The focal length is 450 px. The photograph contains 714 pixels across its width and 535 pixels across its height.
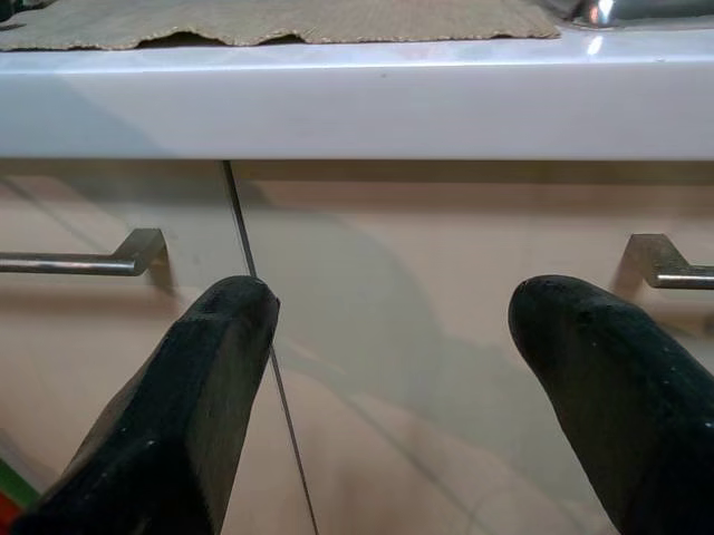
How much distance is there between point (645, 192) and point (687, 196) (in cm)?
1.6

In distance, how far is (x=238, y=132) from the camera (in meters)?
0.175

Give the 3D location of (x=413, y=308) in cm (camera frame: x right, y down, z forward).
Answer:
(3.1, 2.5, 24.1)

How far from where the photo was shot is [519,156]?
16.4cm

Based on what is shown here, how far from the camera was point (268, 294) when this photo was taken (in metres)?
0.096

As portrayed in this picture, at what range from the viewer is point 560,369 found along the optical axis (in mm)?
86

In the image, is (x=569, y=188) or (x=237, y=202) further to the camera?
(x=237, y=202)

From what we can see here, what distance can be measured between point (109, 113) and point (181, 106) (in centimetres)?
3.1

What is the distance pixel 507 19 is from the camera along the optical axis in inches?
7.24

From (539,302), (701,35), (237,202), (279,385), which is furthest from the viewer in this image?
(279,385)

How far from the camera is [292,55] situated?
0.165 m

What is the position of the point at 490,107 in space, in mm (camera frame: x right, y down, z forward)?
(47, -53, 156)

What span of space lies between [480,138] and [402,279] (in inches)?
3.48

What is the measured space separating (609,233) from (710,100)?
6.5 cm

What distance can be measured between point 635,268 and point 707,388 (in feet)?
0.552

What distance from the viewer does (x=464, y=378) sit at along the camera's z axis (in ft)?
0.889

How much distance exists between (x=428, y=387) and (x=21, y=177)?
247 mm

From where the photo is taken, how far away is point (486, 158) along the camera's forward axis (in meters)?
0.168

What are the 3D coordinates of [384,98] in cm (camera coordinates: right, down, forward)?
(1.0, -5.8, 15.9)

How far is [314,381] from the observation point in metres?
0.294

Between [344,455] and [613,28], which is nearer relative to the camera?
[613,28]

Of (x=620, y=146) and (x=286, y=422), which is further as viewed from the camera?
(x=286, y=422)

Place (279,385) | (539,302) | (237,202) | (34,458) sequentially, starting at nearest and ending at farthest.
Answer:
1. (539,302)
2. (237,202)
3. (279,385)
4. (34,458)
